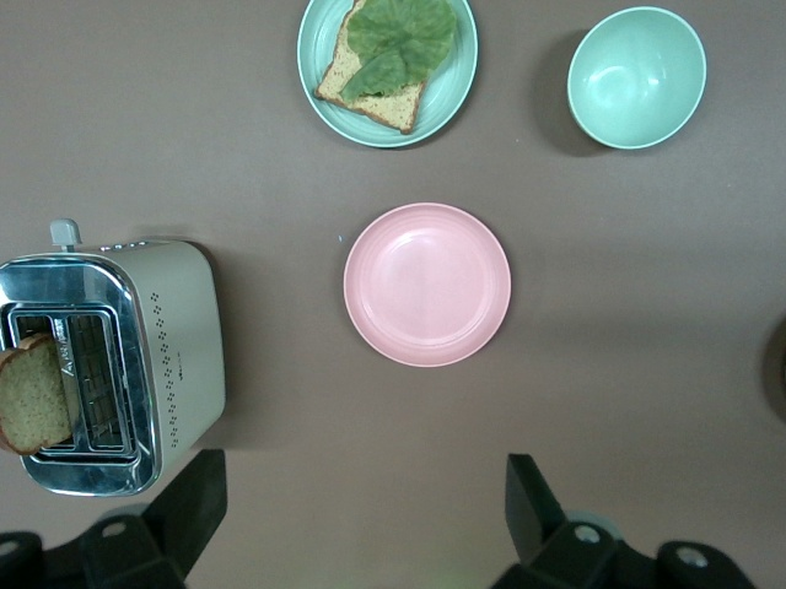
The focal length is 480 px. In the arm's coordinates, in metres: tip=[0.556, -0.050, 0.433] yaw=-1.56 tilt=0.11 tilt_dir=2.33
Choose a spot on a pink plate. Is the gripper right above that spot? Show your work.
Pink plate: pixel (426, 275)
Spot straight below the gripper: (417, 292)
Error right in the picture ≈ 0.011 m
Error up in the picture ≈ 0.021 m
Picture right, in the arm's axes = (cos(yaw), sin(yaw)) = (cos(-1.56), sin(-1.56)) = (0.011, -1.000)
Picture up, in the arm's axes = (-sin(yaw), cos(yaw)) = (1.000, 0.011)
Move = error right × picture right + error up × picture up = 0.011 × (0.011, -1.000) + 0.021 × (1.000, 0.011) = (0.021, -0.011) m
Goal = tip + move = (0.556, -0.050) + (0.021, -0.011) = (0.577, -0.061) m
Distance to move = √(0.021² + (-0.011)²) = 0.024 m
Lined up (within 0.02 m)? 0.024 ≥ 0.02, so no
